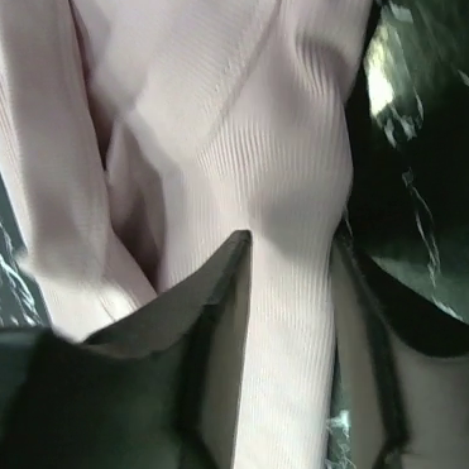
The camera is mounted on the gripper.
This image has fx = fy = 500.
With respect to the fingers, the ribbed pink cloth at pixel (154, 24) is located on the left.
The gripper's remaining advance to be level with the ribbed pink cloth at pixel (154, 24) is 4.6 cm.
